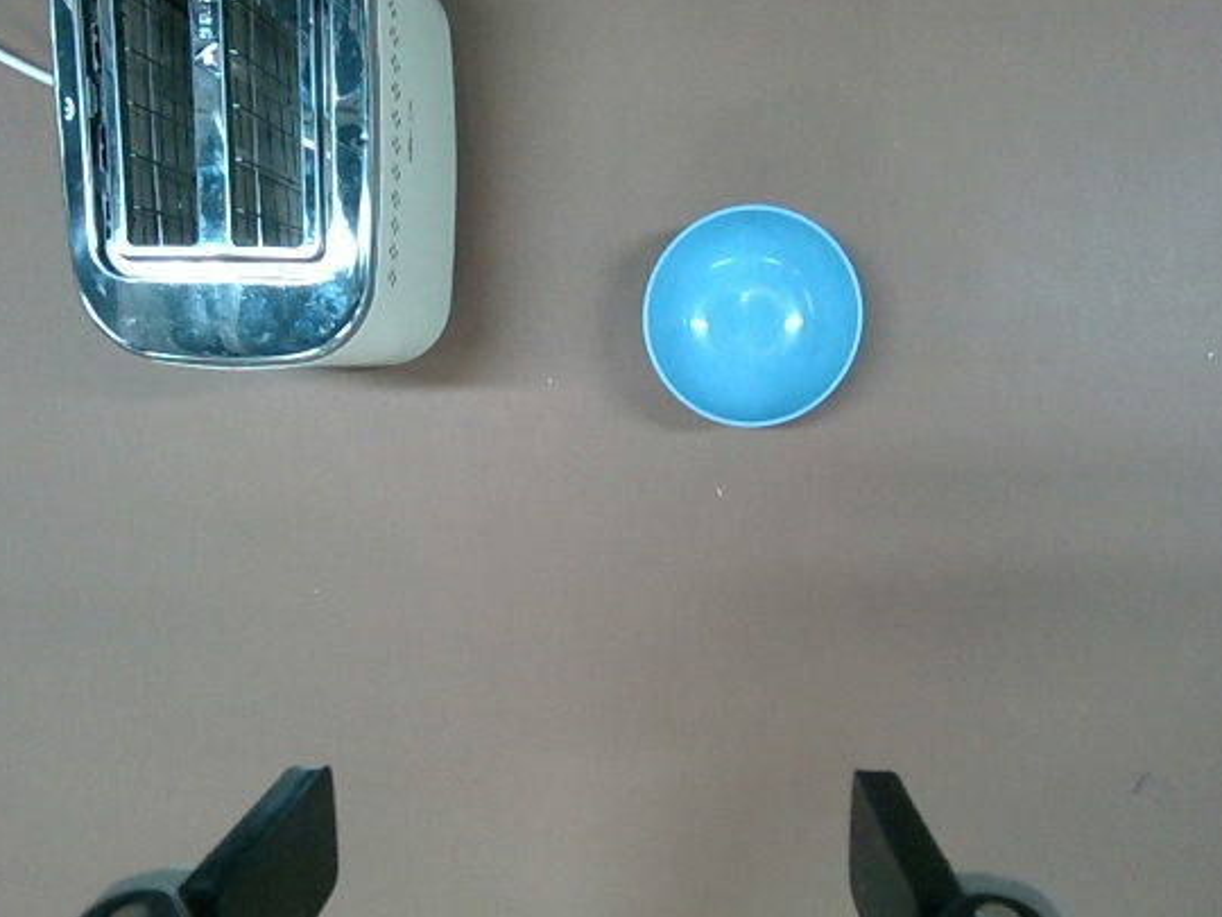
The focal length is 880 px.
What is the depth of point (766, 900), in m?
0.65
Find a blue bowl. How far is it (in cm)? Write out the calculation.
Pixel: (754, 295)
Endpoints: (752, 207), (752, 426)
Apparent span = 426 − 207 = 219 px
True span ≈ 13.9 cm
Distance = focal length × true span ÷ apparent span = 880 × 13.9 ÷ 219 = 55.9 cm
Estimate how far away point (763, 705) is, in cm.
62.8
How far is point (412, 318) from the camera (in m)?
0.52
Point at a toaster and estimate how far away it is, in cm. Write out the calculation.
Pixel: (256, 87)
Endpoints: (59, 153), (453, 153)
Apparent span = 453 − 59 = 394 px
True span ≈ 20.6 cm
Distance = focal length × true span ÷ apparent span = 880 × 20.6 ÷ 394 = 46.0 cm
